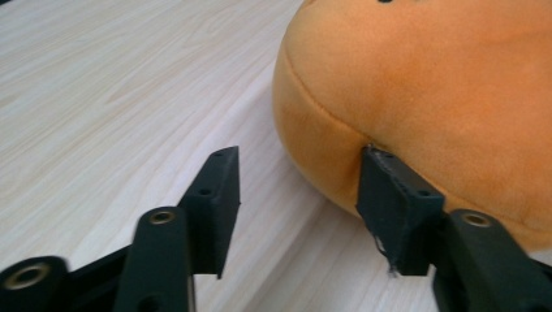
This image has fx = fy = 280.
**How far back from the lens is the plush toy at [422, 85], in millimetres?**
109

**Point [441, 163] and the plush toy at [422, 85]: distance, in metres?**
0.031

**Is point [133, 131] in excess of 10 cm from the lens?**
yes

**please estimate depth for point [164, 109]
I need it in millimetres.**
193

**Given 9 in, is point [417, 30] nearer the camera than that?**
yes

